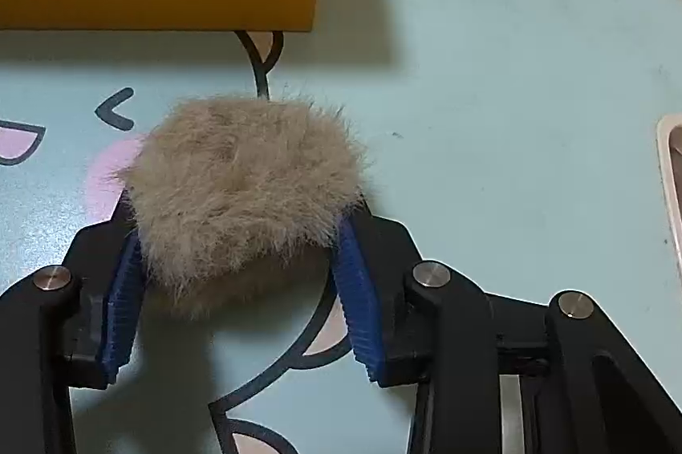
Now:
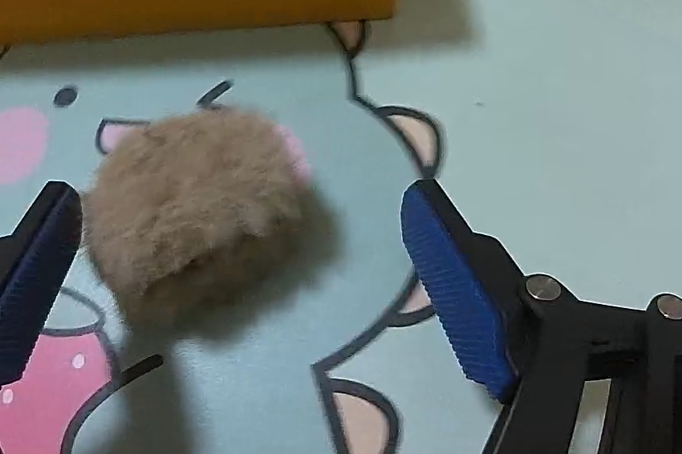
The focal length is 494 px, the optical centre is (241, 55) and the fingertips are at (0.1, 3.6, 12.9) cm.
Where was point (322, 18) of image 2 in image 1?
[235, 26]
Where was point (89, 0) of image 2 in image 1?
out of view
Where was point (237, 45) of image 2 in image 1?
[142, 48]
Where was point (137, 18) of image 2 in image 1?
[37, 11]
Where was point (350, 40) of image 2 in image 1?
[263, 52]
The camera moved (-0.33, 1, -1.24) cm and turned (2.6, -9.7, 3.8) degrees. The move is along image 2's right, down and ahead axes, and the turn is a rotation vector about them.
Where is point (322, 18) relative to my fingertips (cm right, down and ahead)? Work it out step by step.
Match in image 1: (235, 26)
Lens distortion: small
With the camera's turn undone = (235, 26) rotated by (-2.6, 9.7, -3.8) degrees = (318, 46)
Disparity in y = 46 - 18 = 28 px
Pixels from centre = 46 - 55 = -9 px
Depth = (focal length * move down - pixels from centre * move ahead) / disparity = (494 * 1 - (-9) * (-1.24)) / 28 = (494 - 11.16) / 28 = 482.84 / 28 = 17.2 cm
Right of the camera = (x - centre x) * depth / focal length = (322 - 241) * 17.2 / 494 = 2.8 cm
Down from the camera = (y - centre y) * depth / focal length = (18 - 55) * 17.2 / 494 = -1.3 cm
Offset = (right, down, depth) - fingertips = (2.8, -1.3, 17.2) - (0.1, 3.6, 12.9) = (2.7, -4.9, 4.3) cm
Is that point where the fingertips would close? no
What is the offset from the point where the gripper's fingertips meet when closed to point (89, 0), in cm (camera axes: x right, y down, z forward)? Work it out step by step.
Match in image 1: out of view, so can't triangulate
Estimated depth ≈ 17.7 cm
Right of the camera ≈ -5.6 cm
Down from the camera ≈ -2.0 cm
Offset = (right, down, depth) - fingertips = (-5.6, -2.0, 17.7) - (0.1, 3.6, 12.9) = (-5.7, -5.6, 4.8) cm
Is that point where the fingertips would close? no
